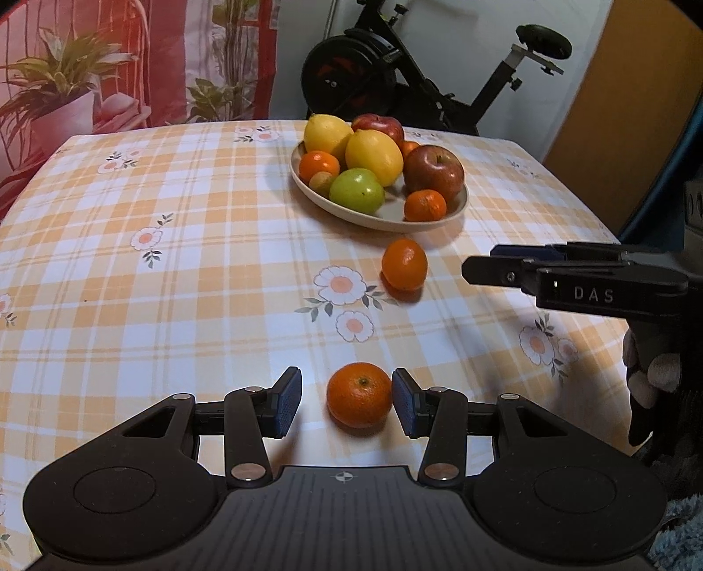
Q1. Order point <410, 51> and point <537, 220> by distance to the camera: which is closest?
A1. Point <537, 220>.

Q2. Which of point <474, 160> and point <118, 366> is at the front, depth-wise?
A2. Point <118, 366>.

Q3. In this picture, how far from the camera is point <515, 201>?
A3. 39.7cm.

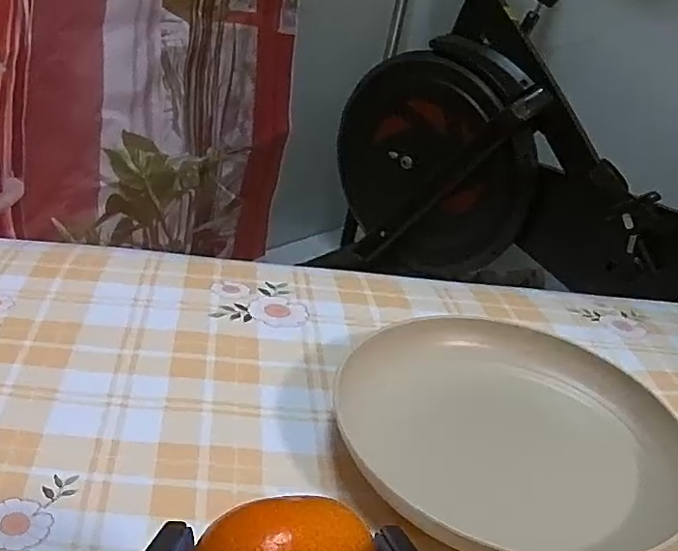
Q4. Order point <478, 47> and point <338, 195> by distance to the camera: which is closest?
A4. Point <478, 47>.

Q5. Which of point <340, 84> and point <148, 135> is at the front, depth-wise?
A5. Point <148, 135>.

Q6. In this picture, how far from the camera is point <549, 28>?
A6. 152.2cm.

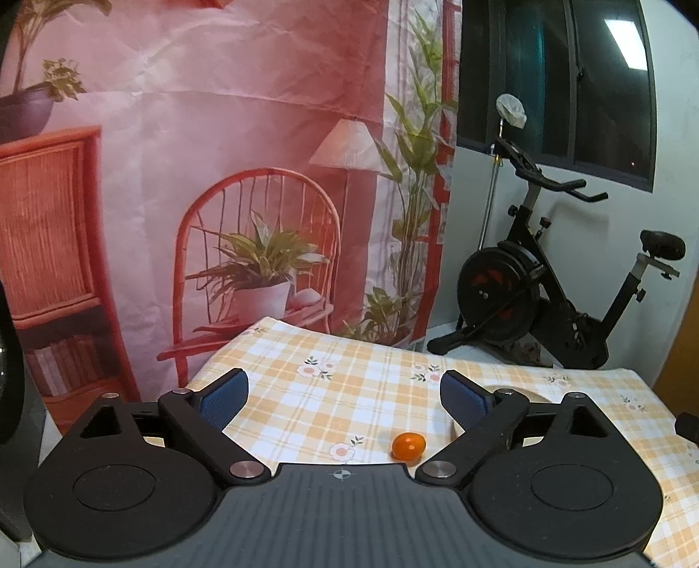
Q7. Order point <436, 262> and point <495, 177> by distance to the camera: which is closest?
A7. Point <436, 262>.

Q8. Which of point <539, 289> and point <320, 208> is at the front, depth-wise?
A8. Point <320, 208>.

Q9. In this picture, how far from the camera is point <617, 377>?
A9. 51.2cm.

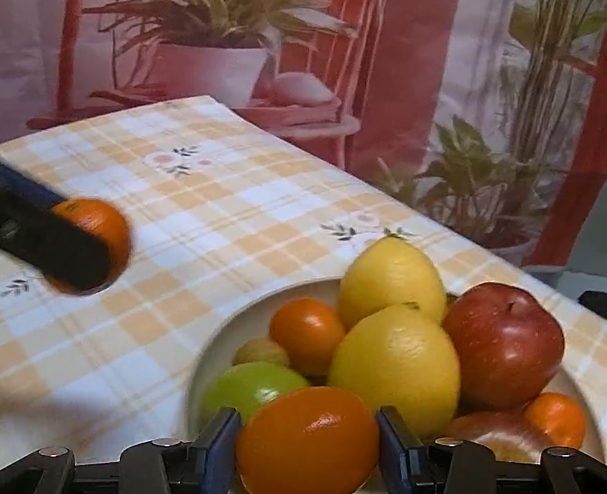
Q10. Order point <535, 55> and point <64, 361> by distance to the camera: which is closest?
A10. Point <64, 361>.

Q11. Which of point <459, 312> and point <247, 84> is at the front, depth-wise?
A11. Point <459, 312>.

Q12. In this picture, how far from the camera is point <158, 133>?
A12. 50.9cm.

